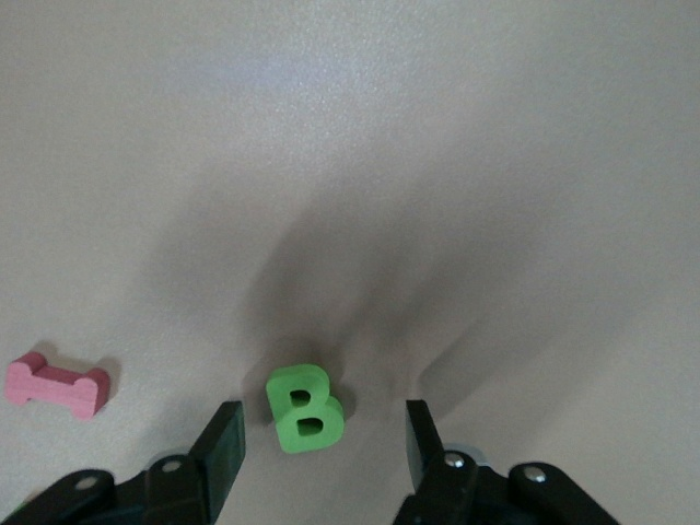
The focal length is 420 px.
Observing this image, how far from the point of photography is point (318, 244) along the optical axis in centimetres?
14.9

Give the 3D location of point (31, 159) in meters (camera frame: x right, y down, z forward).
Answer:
(-0.108, -0.035, 0.140)

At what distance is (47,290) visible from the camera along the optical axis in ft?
0.491

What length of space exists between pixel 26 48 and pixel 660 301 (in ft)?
0.770

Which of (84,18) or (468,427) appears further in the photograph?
(468,427)

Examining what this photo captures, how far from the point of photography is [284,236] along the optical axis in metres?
0.148

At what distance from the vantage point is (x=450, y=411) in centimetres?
16.4

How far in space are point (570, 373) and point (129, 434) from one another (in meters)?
0.172

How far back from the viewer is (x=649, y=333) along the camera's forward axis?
0.159 metres

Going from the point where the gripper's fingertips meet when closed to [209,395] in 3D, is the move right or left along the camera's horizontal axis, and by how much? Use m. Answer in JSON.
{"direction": "left", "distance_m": 0.043}

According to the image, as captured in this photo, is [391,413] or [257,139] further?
[391,413]

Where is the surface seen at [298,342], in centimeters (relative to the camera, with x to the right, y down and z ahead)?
(-2.0, 2.9, 15.6)

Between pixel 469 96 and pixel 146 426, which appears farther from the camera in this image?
pixel 146 426

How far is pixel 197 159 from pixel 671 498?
0.230m

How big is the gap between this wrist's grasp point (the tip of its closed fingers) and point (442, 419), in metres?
0.046

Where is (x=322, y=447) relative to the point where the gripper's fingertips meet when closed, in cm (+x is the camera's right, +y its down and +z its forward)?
(-0.1, 1.3, 0.2)

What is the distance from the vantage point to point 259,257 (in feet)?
0.490

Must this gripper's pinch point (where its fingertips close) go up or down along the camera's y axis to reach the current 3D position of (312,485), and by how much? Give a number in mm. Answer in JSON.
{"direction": "down", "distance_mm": 29}

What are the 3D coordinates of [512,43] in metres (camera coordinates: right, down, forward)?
(0.052, -0.072, 0.137)

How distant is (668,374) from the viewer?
0.163 m

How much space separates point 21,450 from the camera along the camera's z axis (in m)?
0.162

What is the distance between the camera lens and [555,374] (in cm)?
16.2

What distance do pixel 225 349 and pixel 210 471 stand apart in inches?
1.81

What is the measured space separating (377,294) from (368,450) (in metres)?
0.064
